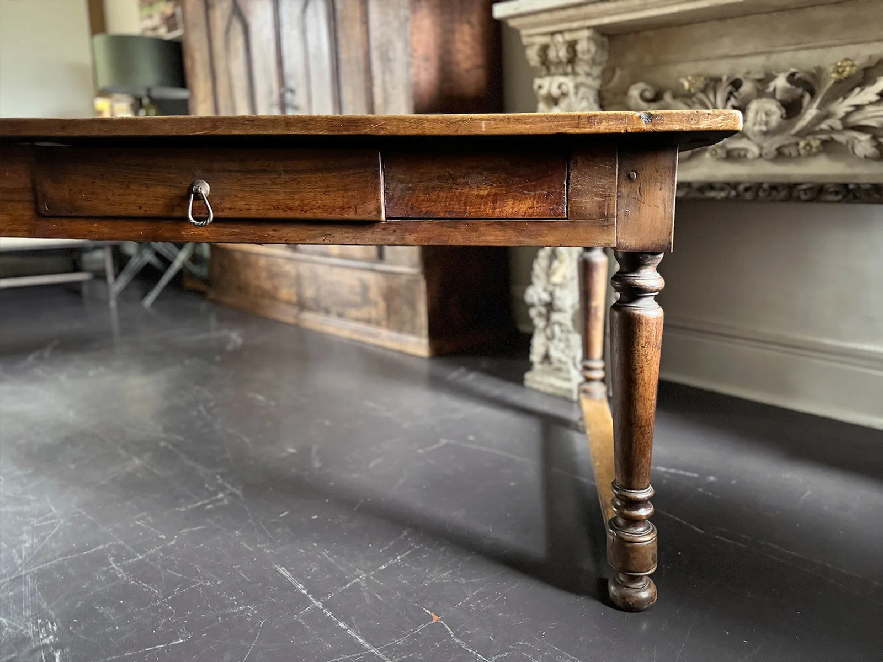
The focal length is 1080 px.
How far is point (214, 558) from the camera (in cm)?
206.7
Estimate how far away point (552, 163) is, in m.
1.75
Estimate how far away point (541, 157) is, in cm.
174.5
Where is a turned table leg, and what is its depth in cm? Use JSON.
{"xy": [634, 428], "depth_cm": 184.0}
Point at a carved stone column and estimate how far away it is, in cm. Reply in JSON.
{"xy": [560, 267], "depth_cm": 282.0}
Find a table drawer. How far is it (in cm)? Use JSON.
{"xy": [224, 179], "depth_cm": 178.1}
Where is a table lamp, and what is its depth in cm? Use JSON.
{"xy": [139, 69], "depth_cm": 440.3}
